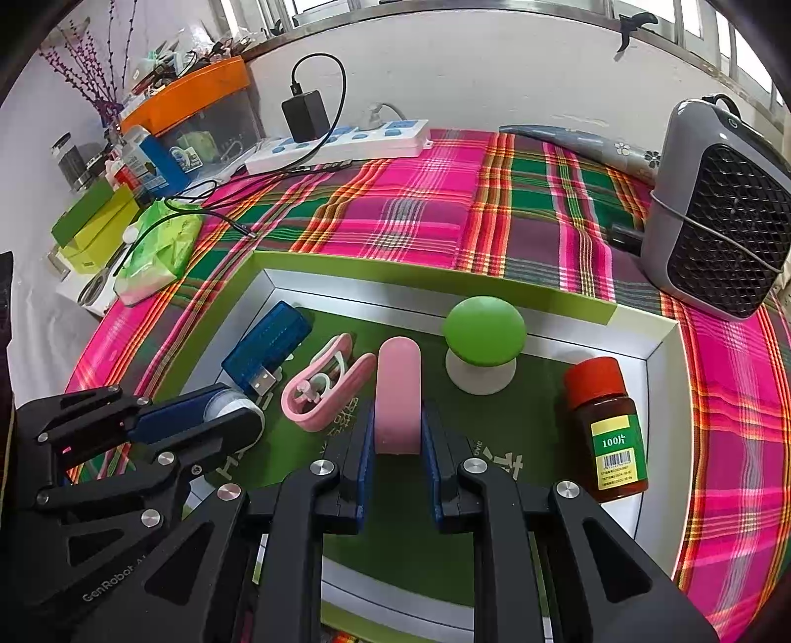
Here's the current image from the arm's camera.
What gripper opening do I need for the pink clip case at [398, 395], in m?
0.018 meters

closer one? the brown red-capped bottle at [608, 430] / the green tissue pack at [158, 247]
the brown red-capped bottle

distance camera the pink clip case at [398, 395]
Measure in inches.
4.5 inches

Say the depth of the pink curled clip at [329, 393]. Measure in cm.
12.5 centimeters

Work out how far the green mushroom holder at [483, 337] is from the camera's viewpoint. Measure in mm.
114 millimeters

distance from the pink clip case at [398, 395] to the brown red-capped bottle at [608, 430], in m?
0.080 meters

